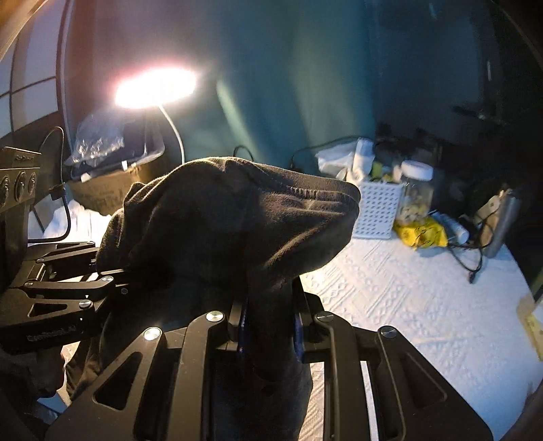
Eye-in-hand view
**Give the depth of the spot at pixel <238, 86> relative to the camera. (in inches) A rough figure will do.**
Estimated at 13 in.

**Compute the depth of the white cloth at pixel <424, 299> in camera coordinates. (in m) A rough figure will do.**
The depth is 0.24 m.

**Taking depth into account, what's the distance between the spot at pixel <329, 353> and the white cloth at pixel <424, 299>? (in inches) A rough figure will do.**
Best guess: 11 in.

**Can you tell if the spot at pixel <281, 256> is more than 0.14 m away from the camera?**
No.

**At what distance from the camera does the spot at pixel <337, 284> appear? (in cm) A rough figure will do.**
The depth is 29 cm.

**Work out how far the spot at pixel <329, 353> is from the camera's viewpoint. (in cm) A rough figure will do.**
6 cm.

